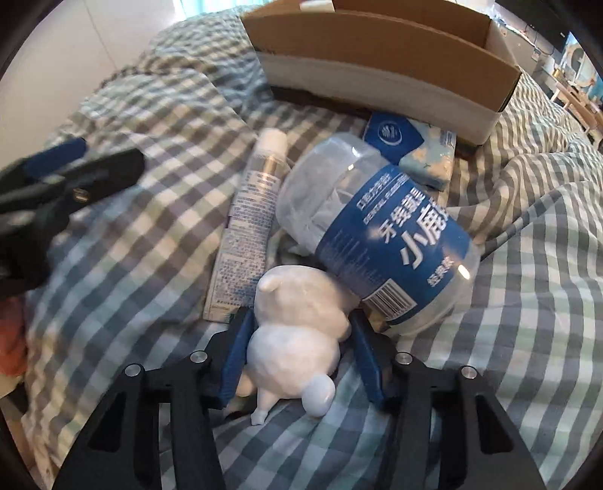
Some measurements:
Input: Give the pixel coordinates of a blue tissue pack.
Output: (410, 143)
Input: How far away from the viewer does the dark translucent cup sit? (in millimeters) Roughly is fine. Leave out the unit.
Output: Dark translucent cup not found
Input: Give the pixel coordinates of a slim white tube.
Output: (248, 226)
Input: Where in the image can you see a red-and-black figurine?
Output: No red-and-black figurine in view
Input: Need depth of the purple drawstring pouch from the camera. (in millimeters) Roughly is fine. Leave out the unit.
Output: No purple drawstring pouch in this image
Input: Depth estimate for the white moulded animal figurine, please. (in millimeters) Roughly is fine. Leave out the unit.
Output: 102
